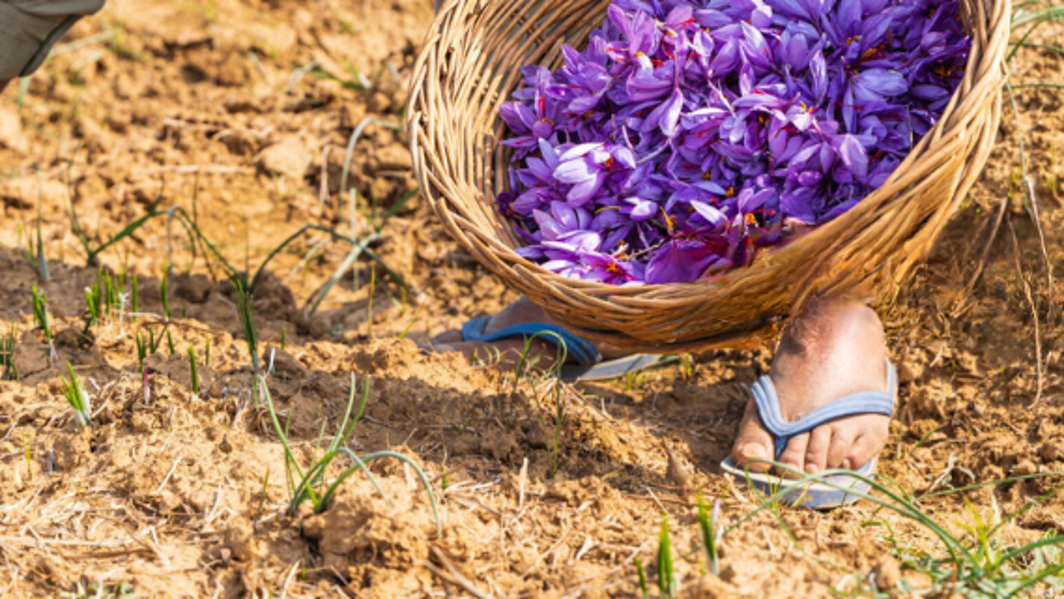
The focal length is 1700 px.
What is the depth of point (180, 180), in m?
1.701
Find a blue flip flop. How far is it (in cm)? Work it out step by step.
Pixel: (567, 345)
Edge pixels: (464, 322), (657, 364)
Apparent size = sqrt((657 - 464)^2 + (364 - 322)^2) = 198 px
Actual size ≈ 16.1 cm
Distance = focal length * actual size / apparent size = 1700 * 16.1 / 198 = 138.2 cm
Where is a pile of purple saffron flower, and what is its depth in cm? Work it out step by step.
Pixel: (722, 116)
Edge pixels: (502, 210), (958, 19)
Apparent size = sqrt((958 - 502)^2 + (210 - 19)^2) = 494 px
Actual size ≈ 36.4 cm
Distance = focal length * actual size / apparent size = 1700 * 36.4 / 494 = 125.3 cm
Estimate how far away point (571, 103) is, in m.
1.292
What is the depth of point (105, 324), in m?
1.354
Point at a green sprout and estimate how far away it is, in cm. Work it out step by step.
Pixel: (337, 448)
Edge pixels: (270, 422), (436, 496)
Apparent size = sqrt((436 - 270)^2 + (496 - 422)^2) = 182 px
Actual size ≈ 11.9 cm
Distance = focal length * actual size / apparent size = 1700 * 11.9 / 182 = 111.2 cm
